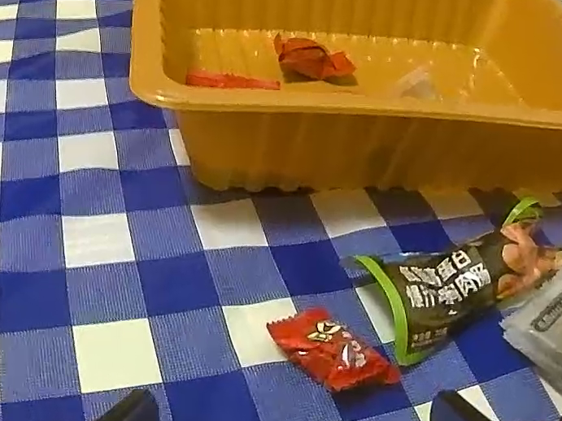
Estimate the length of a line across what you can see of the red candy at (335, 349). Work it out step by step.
Physical span ≈ 2.0 cm
Edges: (313, 377), (350, 331)
Apparent span = √((350 − 313)² + (377 − 331)²) = 59 px
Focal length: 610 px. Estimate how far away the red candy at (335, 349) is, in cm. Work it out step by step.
Distance from the camera = focal length × physical span / apparent span = 610 × 2.0 / 59 = 20.7 cm
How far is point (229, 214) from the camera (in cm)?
26.0
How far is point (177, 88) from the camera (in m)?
0.202
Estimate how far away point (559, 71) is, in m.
0.348
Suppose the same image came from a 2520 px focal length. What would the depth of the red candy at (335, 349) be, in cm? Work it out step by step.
Distance from the camera = focal length × physical span / apparent span = 2520 × 2.0 / 59 = 85.4 cm
